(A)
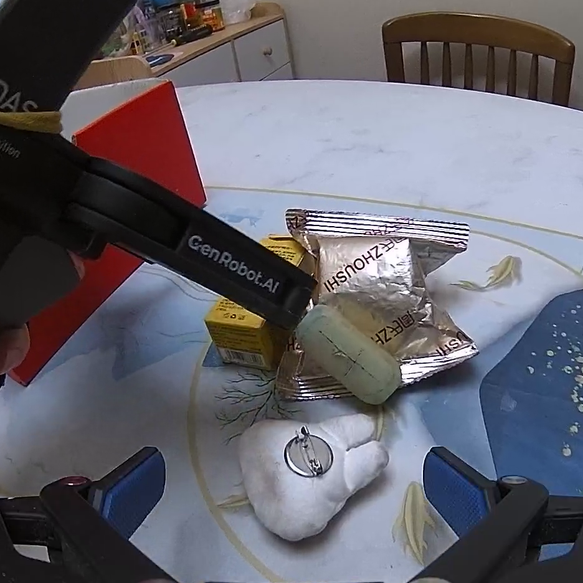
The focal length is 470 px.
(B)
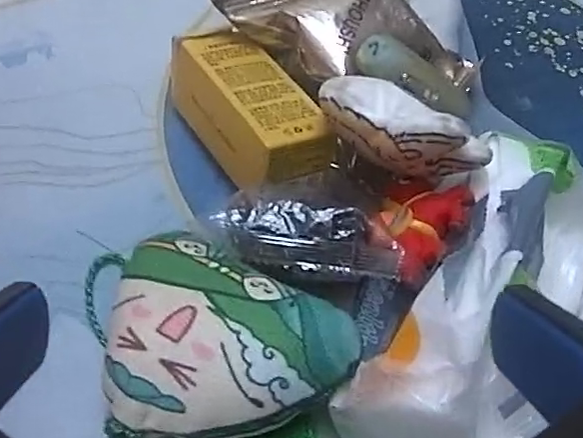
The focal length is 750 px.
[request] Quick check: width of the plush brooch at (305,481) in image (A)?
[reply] About 53 mm.
